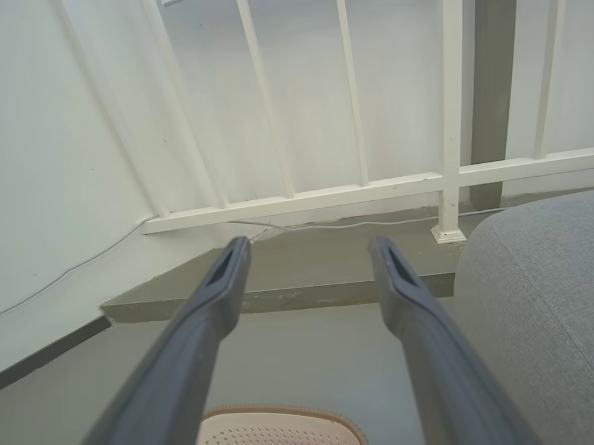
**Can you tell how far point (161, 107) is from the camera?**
The distance between the lens and point (161, 107) is 82.6 centimeters.

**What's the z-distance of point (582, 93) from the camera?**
The picture puts point (582, 93) at a depth of 63.0 centimeters.

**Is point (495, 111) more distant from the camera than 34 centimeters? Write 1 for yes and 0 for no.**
1

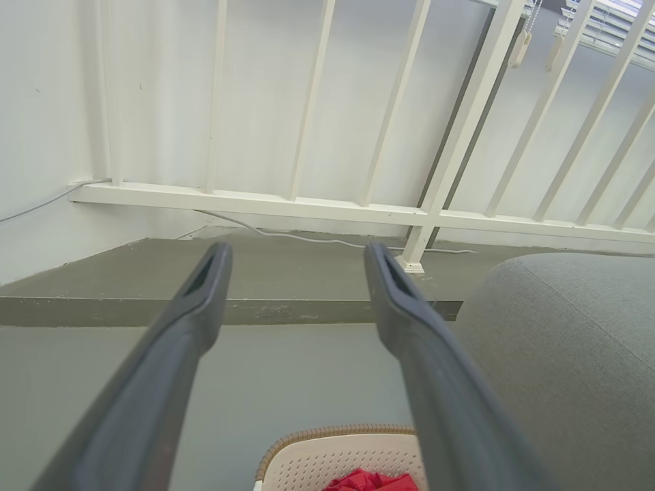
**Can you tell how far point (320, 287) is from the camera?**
The distance between the lens and point (320, 287) is 81.1 centimeters.

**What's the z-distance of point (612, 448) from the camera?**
The picture puts point (612, 448) at a depth of 43.6 centimeters.

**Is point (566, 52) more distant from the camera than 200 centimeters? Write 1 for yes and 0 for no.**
0

